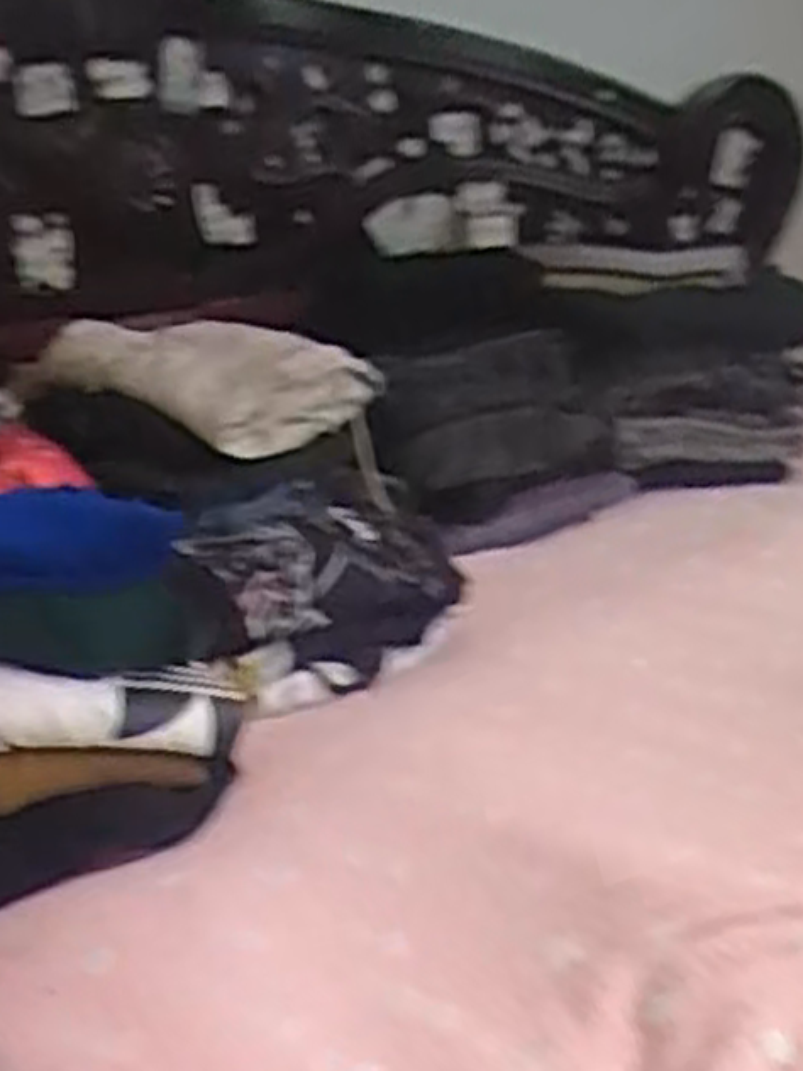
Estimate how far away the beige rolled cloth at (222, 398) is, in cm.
145.2
